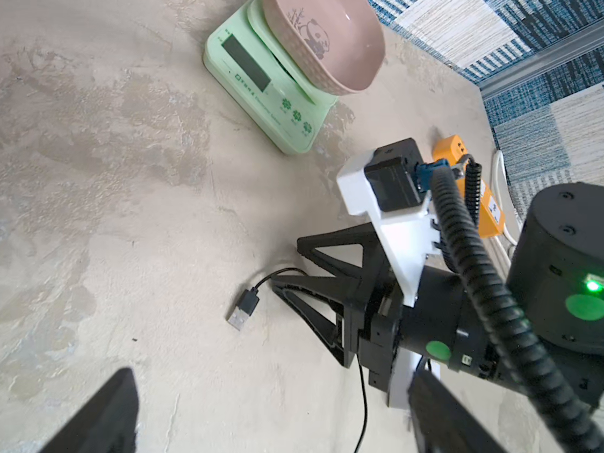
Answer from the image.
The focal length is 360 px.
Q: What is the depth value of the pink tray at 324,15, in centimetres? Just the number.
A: 35.7
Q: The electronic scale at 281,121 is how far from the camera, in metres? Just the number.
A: 0.322
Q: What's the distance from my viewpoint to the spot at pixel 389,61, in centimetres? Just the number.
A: 53.1
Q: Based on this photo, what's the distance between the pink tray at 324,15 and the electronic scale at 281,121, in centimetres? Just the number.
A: 12.7
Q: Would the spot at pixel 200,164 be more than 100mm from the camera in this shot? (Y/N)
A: Y.
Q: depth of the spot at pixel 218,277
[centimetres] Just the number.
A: 26.9
